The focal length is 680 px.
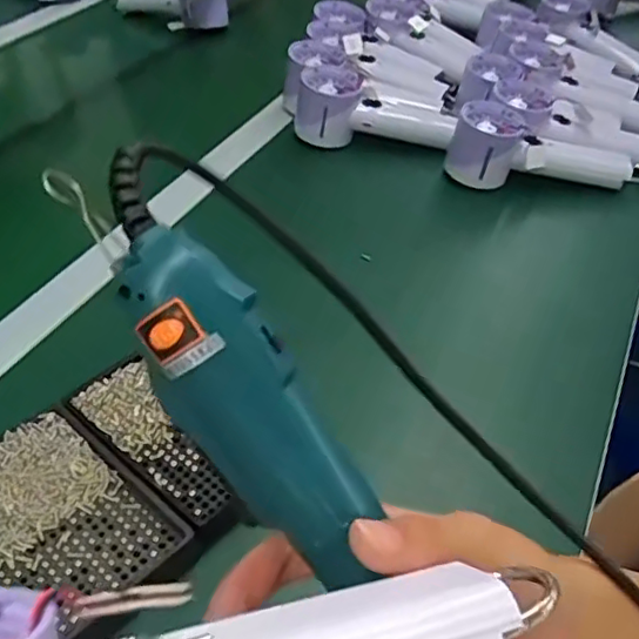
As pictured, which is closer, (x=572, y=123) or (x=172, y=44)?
(x=572, y=123)

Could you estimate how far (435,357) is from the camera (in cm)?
84.6

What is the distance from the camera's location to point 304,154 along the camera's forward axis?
28.54 inches

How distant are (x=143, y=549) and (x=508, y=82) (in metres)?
0.57

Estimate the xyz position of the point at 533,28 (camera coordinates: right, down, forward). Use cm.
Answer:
(25.2, -34.1, 79.8)

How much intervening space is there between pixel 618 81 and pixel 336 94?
34.5 centimetres

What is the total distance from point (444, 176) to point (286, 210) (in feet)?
0.64

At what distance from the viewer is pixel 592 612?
263mm

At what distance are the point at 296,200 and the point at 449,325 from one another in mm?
233

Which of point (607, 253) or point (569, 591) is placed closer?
point (569, 591)

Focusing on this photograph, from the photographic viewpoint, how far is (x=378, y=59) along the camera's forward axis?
0.77m

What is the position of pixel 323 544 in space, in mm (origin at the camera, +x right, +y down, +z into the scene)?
(1, 74, 223)

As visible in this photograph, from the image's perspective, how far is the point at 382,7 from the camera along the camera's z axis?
841 millimetres

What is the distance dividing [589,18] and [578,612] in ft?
2.67

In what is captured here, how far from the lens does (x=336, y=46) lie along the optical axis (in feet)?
2.46

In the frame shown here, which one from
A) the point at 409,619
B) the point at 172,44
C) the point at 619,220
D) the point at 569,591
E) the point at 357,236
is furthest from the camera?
the point at 172,44

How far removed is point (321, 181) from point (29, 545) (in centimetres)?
47.9

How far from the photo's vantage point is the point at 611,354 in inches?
31.43

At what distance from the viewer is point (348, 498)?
0.736 feet

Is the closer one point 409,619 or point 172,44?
point 409,619

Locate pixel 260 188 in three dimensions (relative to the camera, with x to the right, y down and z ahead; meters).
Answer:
(-0.065, -0.146, 0.768)

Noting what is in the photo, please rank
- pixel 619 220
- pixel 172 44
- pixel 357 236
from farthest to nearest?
pixel 172 44
pixel 357 236
pixel 619 220

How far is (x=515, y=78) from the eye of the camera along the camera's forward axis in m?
0.71
